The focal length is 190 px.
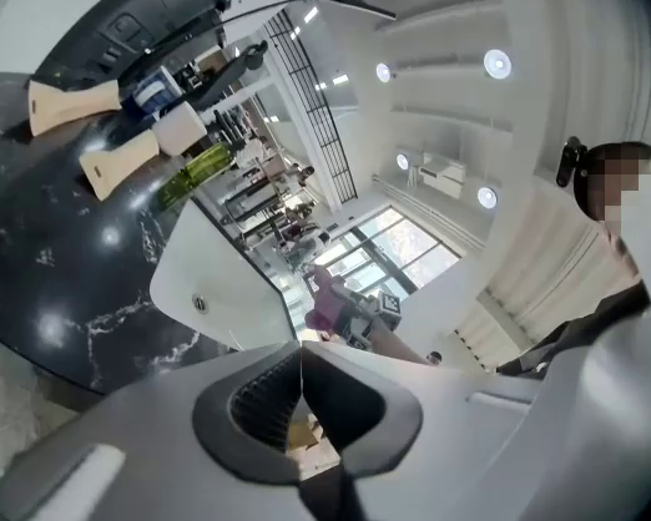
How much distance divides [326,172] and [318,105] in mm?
2057

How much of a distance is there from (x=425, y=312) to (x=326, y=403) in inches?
180.13

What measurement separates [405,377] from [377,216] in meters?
6.23

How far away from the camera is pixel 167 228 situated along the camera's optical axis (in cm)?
19.9

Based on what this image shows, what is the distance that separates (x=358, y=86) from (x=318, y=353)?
6.04 metres

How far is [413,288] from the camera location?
449.5 cm

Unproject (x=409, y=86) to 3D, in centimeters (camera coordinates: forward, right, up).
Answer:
(346.0, 224.7, 422.4)

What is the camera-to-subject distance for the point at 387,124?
15.112 ft

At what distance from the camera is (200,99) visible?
0.73 metres

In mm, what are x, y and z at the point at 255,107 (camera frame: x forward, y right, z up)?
(3979, -1815, 4192)

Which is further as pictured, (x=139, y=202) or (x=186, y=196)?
(x=186, y=196)

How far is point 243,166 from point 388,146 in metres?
4.51

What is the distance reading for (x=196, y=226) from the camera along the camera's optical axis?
307mm

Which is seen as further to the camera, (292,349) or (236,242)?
(236,242)

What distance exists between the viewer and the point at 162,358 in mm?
111

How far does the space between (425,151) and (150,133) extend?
621.4 centimetres

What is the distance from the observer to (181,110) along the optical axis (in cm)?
22.9

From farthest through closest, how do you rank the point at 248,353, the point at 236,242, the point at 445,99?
1. the point at 445,99
2. the point at 236,242
3. the point at 248,353

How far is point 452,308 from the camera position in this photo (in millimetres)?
3765

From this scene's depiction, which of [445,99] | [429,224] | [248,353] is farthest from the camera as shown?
[429,224]

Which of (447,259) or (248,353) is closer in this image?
(248,353)

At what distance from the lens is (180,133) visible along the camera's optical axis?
255mm

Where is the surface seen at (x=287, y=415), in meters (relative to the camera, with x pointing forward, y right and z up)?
(0.089, -0.019, -0.089)
